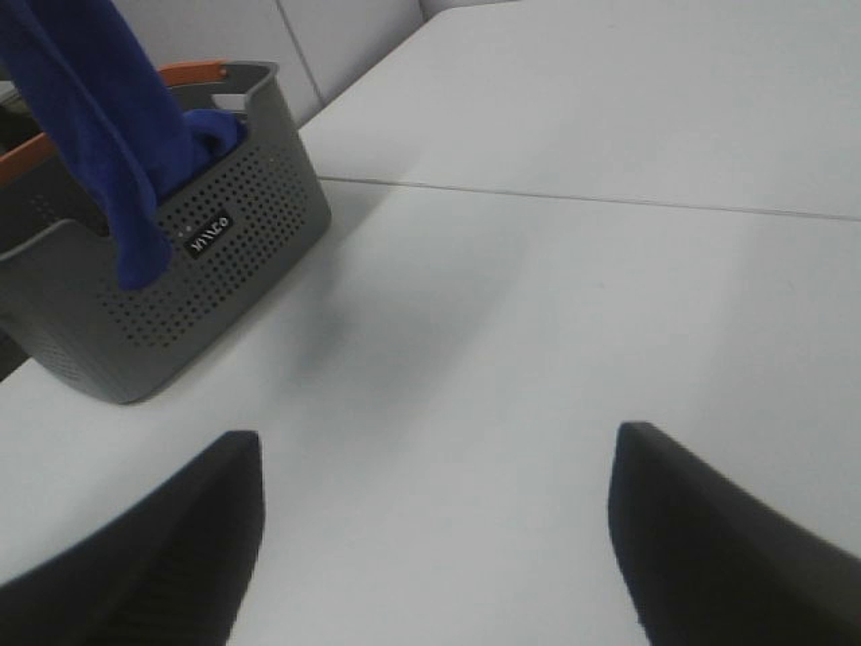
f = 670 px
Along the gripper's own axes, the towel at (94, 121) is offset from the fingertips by 7.7 inches to the left, 1.0 inches up and 12.8 inches forward.
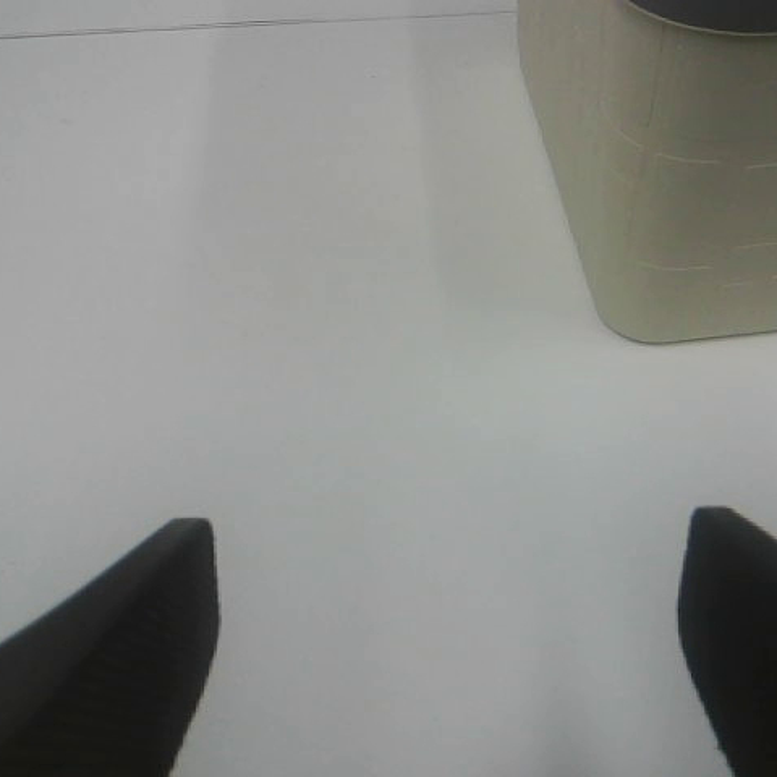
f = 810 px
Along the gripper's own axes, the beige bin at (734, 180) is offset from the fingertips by 5.0 inches to the right, 0.8 inches up and 9.6 inches forward.
